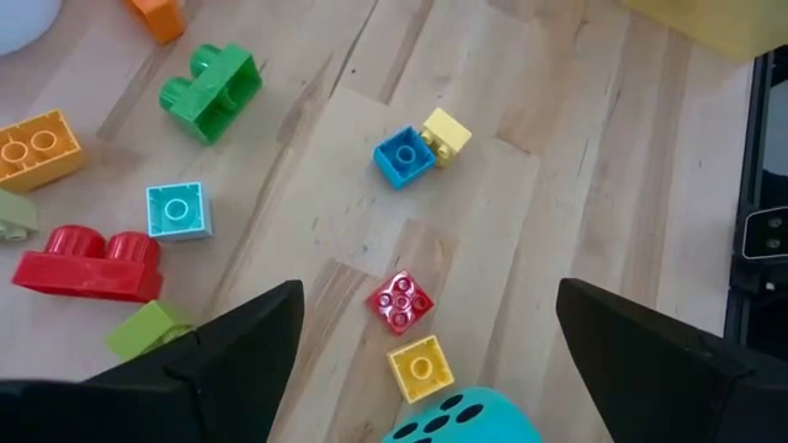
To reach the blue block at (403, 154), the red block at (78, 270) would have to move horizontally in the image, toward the right.
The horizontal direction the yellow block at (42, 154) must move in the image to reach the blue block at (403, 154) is right.
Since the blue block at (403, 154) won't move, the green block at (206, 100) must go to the right in the image to meet it.
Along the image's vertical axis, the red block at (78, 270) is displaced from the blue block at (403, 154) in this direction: down.
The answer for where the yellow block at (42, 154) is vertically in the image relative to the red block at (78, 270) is up.
